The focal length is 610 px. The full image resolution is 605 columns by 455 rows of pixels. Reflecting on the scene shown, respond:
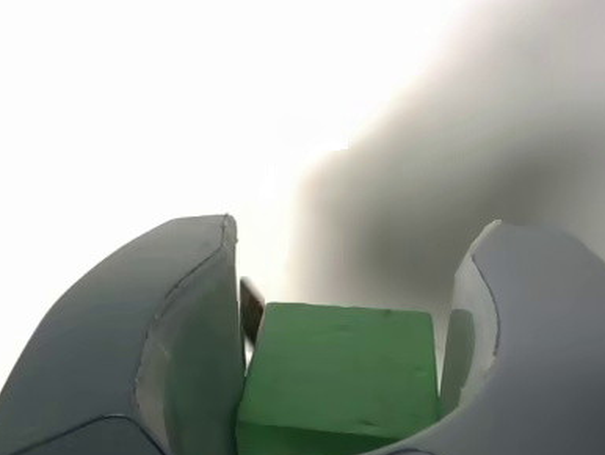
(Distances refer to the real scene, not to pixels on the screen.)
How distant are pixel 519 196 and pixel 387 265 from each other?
52 millimetres

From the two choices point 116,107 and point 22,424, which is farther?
point 116,107

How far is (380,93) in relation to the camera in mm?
216

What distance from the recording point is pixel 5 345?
26.9 cm

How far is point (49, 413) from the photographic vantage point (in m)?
0.071

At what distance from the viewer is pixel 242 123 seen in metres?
0.223

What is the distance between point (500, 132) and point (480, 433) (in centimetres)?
16.8

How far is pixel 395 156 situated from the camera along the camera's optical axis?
223 millimetres

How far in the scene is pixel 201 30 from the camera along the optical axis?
0.699 feet

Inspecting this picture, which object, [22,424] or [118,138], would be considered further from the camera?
[118,138]

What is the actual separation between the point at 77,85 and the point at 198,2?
0.055m

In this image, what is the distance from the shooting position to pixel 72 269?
0.825 feet

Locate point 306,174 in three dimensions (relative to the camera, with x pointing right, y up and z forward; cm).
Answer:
(0.1, 1.9, 22.8)

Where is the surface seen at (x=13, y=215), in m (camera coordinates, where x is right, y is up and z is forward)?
(-0.121, 0.005, 0.245)

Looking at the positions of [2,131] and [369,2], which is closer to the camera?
[369,2]

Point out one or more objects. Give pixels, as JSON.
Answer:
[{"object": "green cube", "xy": [342, 378]}]

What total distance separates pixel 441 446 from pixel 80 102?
202 millimetres

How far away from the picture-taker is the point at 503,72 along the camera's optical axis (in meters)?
0.210
